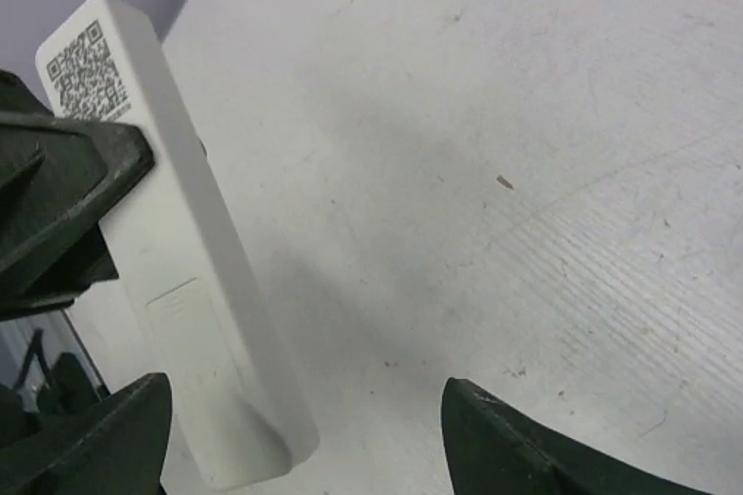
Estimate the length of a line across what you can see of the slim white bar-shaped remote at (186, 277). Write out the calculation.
Real size ≈ 14.9 cm
Opposite edges: (78, 11), (268, 477)
Size in the image = sqrt((268 - 78)^2 + (477 - 11)^2) = 503 px
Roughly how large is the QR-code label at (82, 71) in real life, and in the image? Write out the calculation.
Real size ≈ 2.6 cm
Opposite edges: (71, 41), (101, 119)
Size in the image = sqrt((101 - 71)^2 + (119 - 41)^2) = 84 px
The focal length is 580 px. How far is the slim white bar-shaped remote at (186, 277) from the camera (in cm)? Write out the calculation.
Depth = focal length * real size / size in the image = 580 * 14.9 / 503 = 17.2 cm
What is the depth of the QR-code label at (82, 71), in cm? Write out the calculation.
Depth = focal length * real size / size in the image = 580 * 2.6 / 84 = 18.0 cm
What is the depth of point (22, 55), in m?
0.56
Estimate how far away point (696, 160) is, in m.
0.29
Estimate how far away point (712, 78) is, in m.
0.29
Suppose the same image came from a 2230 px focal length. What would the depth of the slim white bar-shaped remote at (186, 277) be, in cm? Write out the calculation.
Depth = focal length * real size / size in the image = 2230 * 14.9 / 503 = 66.1 cm
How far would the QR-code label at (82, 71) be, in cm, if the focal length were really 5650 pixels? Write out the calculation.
Depth = focal length * real size / size in the image = 5650 * 2.6 / 84 = 174.9 cm
